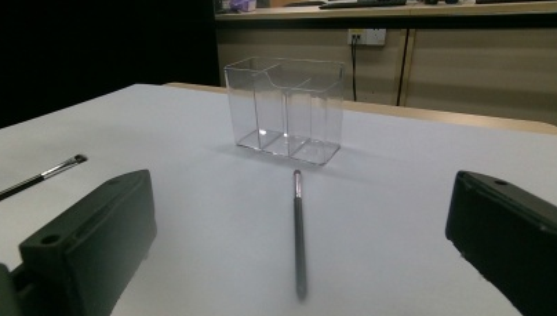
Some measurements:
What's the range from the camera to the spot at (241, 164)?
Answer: 0.345 m
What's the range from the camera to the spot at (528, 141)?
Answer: 0.352 m
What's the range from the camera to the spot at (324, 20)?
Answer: 1.129 m
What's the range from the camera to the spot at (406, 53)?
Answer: 1.392 m
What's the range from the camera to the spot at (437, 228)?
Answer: 0.238 m
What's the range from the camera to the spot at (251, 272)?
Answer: 0.212 m
